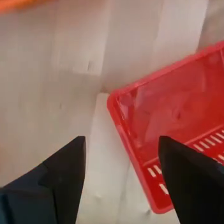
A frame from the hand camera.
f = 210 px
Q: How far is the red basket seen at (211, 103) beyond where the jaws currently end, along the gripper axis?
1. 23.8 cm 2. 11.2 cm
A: 2
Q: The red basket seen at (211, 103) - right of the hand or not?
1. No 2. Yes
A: 2
